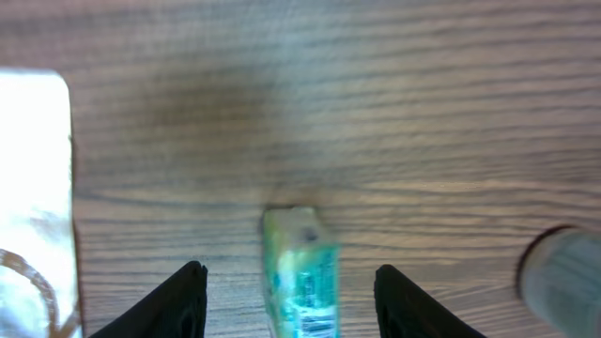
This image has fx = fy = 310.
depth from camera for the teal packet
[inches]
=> 4.8 in
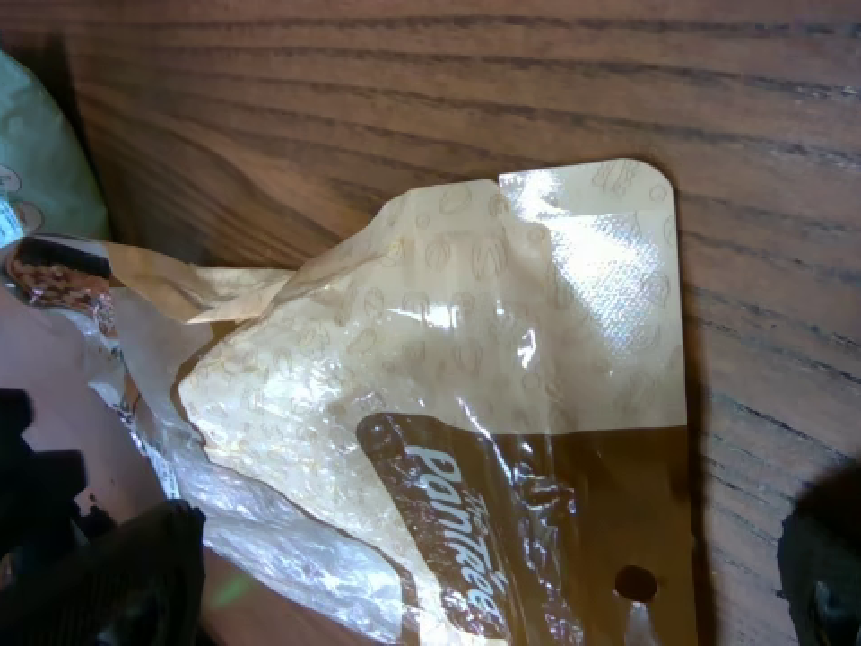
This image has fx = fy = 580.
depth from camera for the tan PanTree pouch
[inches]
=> 4.3 in
